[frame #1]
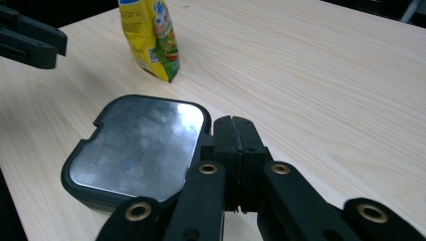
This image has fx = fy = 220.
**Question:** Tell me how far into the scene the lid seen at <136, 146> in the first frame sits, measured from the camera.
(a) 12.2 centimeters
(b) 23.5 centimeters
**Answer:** a

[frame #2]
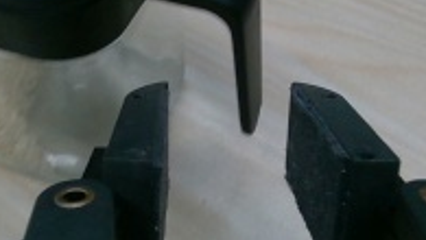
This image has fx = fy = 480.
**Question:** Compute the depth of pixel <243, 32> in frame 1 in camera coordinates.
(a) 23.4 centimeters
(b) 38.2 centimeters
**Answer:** b

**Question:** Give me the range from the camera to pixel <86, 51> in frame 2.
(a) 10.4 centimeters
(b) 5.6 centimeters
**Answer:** a

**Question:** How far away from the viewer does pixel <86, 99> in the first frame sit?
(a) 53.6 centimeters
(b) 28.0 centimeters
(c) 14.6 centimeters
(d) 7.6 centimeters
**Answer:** b

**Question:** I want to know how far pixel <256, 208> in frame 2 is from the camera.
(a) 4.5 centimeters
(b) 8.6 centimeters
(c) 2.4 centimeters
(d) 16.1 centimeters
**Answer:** d

